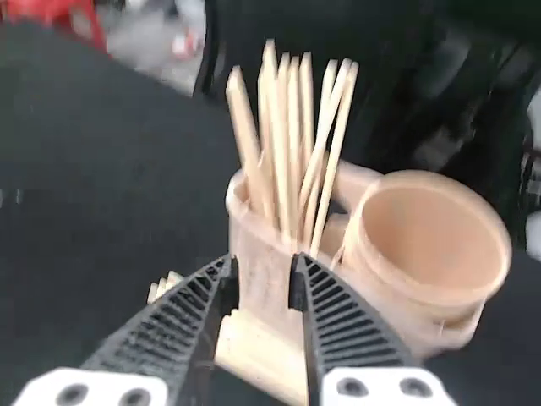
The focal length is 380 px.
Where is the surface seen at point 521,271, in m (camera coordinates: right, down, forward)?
(0.241, 0.070, 0.364)

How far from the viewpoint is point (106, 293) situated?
32.4 centimetres

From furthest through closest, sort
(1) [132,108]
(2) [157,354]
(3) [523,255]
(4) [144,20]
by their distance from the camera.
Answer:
(4) [144,20]
(1) [132,108]
(3) [523,255]
(2) [157,354]

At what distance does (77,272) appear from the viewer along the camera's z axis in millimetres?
331

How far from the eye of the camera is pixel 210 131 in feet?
1.407

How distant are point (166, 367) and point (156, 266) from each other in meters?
0.272

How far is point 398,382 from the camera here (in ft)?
0.246

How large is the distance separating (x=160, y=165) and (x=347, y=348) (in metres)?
0.345

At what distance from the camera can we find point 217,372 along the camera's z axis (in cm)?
29.8

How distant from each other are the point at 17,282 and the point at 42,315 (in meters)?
0.039

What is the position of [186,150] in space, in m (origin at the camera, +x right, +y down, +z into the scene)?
(-0.086, -0.051, 0.413)

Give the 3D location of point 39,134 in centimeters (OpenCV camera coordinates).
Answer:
(-24.1, -6.7, 41.0)

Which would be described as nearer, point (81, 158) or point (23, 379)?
point (23, 379)

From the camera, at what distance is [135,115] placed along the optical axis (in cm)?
43.4

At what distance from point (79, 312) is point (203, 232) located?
0.396 feet

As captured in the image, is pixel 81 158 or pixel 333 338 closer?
pixel 333 338

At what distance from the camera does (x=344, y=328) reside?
9.2 cm

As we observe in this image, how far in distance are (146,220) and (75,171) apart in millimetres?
95

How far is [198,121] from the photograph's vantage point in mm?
436

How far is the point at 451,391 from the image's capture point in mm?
305

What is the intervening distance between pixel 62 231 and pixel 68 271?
0.041 m

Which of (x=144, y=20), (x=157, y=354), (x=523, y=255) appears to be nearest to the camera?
(x=157, y=354)

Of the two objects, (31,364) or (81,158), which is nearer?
(31,364)
